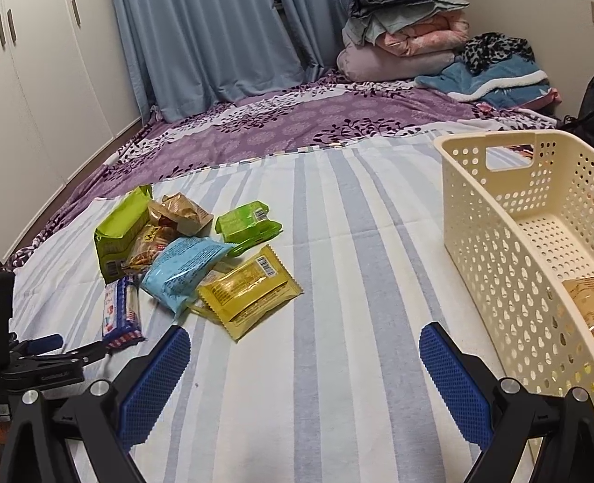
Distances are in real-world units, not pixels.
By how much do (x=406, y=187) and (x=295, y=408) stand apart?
11.72 inches

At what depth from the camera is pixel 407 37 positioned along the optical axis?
0.97 metres

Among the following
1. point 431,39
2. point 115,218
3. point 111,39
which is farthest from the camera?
point 111,39

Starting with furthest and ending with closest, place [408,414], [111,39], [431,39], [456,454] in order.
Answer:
[111,39], [431,39], [408,414], [456,454]

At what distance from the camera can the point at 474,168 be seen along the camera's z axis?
22.6 centimetres

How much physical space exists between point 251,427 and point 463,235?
217 millimetres

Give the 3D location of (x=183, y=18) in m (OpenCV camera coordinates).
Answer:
(-0.617, -1.191, 1.104)

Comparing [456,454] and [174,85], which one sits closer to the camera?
[456,454]

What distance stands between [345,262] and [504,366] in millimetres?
176

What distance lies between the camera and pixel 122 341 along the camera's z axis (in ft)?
0.82

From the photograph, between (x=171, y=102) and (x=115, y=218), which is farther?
(x=171, y=102)

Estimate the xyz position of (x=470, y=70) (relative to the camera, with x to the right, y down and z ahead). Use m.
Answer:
(0.706, -0.704, 0.865)

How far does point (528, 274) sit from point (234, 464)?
0.21m

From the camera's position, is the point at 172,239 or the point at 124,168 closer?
the point at 172,239

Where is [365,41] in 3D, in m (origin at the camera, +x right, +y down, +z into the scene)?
(0.308, -0.924, 1.070)

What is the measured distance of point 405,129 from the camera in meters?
0.74

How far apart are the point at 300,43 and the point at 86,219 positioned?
128.0 cm

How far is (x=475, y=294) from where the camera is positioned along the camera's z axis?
0.20 metres

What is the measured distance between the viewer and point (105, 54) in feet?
3.31

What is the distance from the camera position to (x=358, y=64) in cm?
114.8

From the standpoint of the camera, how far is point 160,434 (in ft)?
0.55

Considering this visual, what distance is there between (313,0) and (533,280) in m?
1.64

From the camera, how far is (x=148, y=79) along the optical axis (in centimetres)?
129.2
